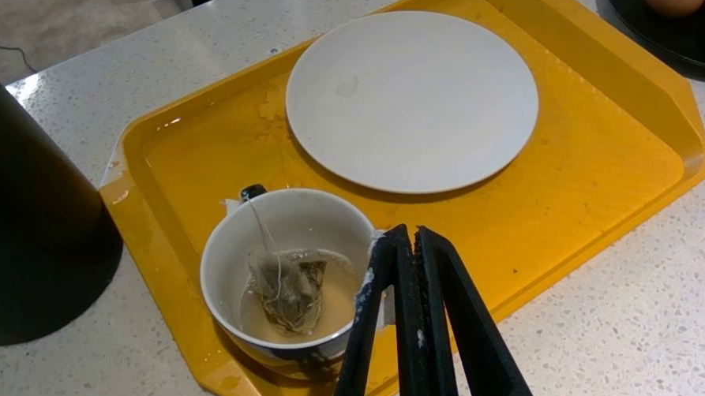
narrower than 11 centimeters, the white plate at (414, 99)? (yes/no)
No
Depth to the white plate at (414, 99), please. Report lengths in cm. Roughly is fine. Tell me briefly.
About 43 centimeters.
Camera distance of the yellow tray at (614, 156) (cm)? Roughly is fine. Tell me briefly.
I'd estimate 41 centimeters.
